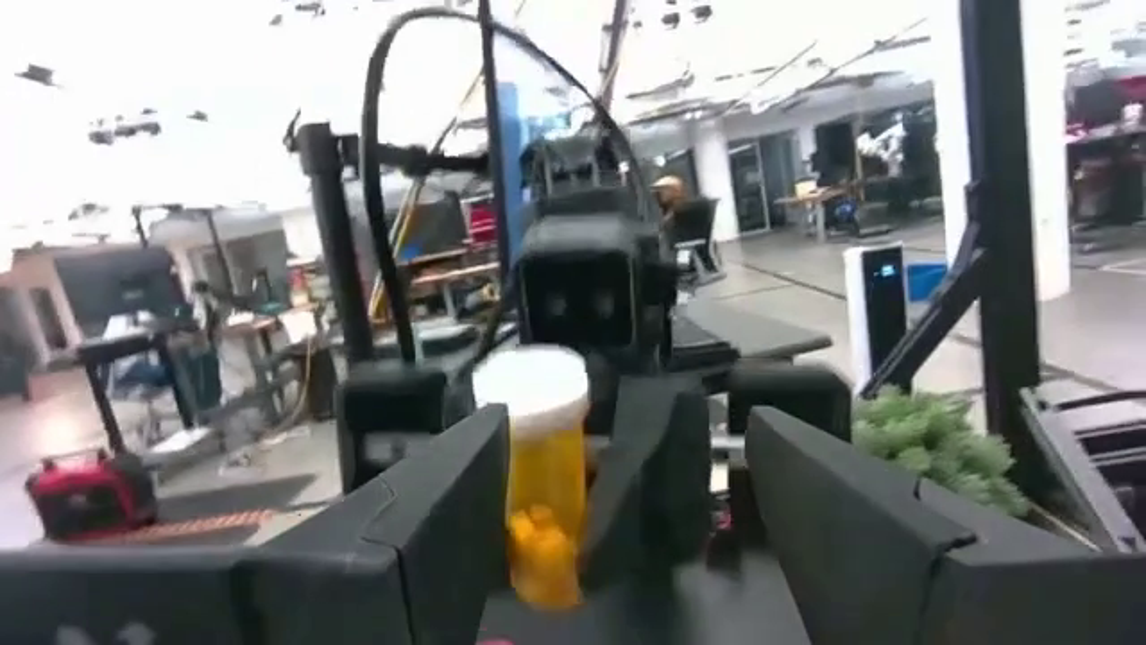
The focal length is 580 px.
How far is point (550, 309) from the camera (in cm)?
22.6
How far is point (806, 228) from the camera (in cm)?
539.6
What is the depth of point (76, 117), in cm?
389.5
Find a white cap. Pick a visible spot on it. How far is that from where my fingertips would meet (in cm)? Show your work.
Where the fingertips would meet: pixel (632, 429), depth: about 11.0 cm
White cap: pixel (530, 377), depth: about 14.3 cm
Forward = object depth - fingertip depth = 14.3 - 11.0 = 3.3 cm
Right of the fingertips: about -2.2 cm
Down from the fingertips: about -0.7 cm
Straight-line distance = sqrt(forward^2 + right^2 + down^2) = sqrt(3.3^2 + (-2.2)^2 + (-0.7)^2) = 4.0 cm
